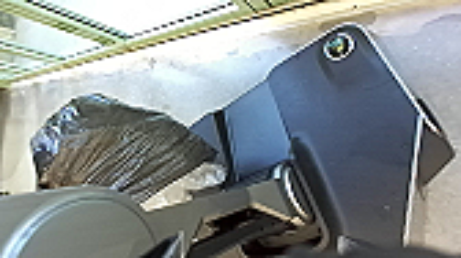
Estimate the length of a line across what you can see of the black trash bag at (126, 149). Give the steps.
Physical span ≈ 32.0 cm
Endpoints: (37, 136), (208, 161)
Span in the image = √((208 - 37)² + (161 - 136)²) = 173 px
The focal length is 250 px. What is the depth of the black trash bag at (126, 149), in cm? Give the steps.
Depth = focal length · physical span / span in the image = 250 · 32.0 / 173 = 46.2 cm
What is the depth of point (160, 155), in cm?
43.7
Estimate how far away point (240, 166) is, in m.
0.70
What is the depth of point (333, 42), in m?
0.52
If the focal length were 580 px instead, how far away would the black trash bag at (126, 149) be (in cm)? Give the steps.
Depth = focal length · physical span / span in the image = 580 · 32.0 / 173 = 107.3 cm
